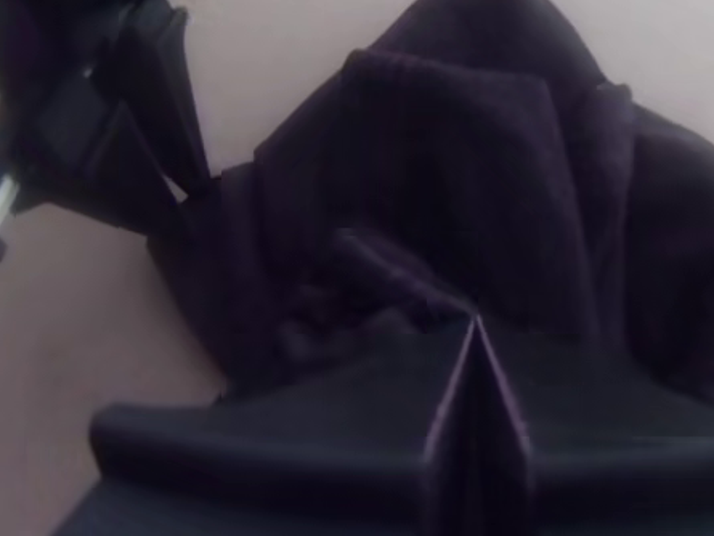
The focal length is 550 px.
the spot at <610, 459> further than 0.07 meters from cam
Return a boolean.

false

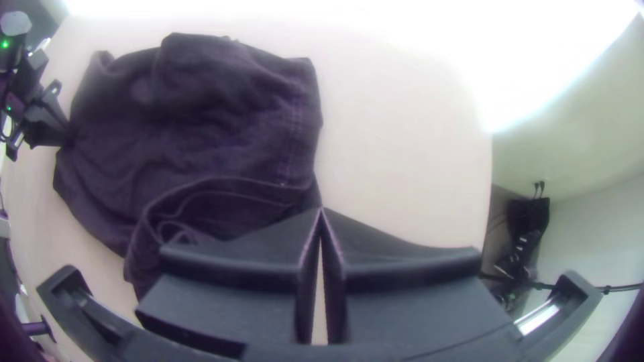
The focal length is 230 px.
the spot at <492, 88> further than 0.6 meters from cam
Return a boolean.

false

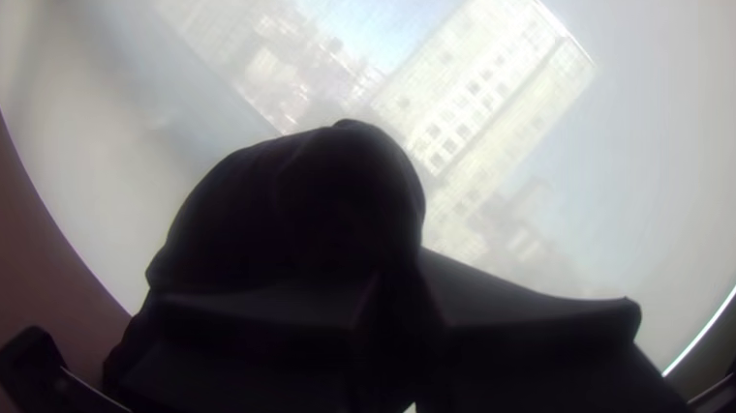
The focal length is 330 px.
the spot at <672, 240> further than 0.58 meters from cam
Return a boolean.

false

